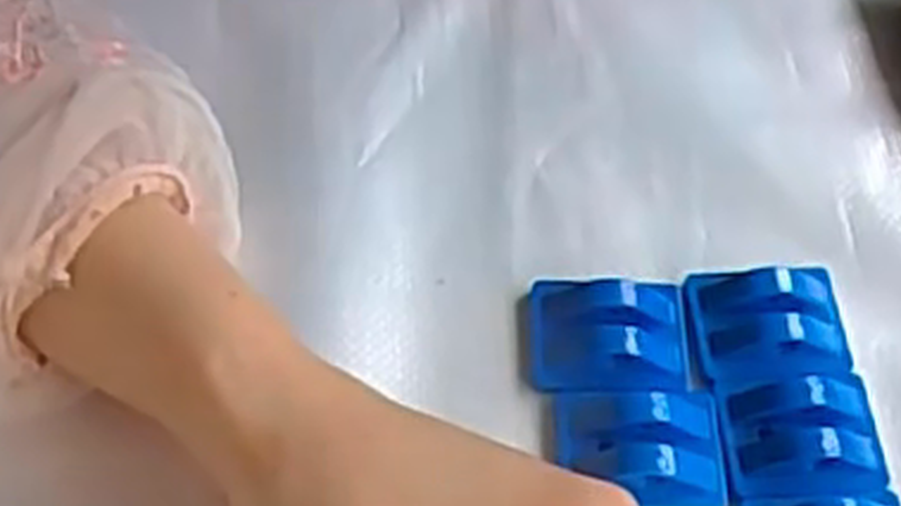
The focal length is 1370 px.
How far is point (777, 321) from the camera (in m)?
0.387
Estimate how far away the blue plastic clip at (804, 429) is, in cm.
37.5
